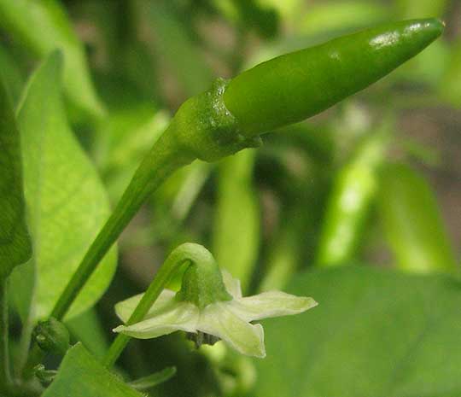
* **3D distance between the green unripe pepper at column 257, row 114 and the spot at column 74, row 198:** 1.7 inches.
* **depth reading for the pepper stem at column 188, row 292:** 4.6 inches.
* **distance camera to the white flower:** 4.6 inches.
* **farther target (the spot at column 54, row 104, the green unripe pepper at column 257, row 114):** The spot at column 54, row 104.
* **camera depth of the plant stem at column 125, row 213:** 4.6 inches.
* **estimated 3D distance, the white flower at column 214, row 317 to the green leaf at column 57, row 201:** 1.4 inches.
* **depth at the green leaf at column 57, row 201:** 5.7 inches.
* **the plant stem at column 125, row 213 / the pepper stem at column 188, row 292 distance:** 0.4 inches.
